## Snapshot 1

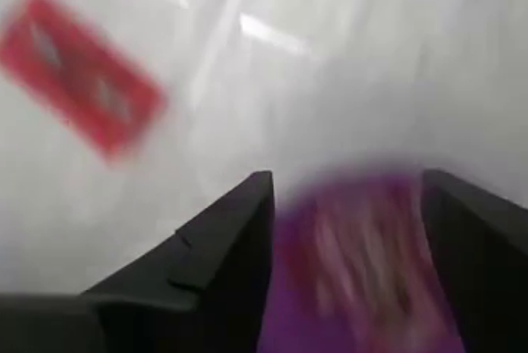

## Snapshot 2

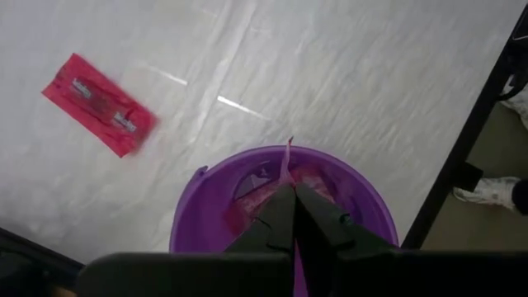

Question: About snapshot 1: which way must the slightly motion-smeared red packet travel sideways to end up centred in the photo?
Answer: right

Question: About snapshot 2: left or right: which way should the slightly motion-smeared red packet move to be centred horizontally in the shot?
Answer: right

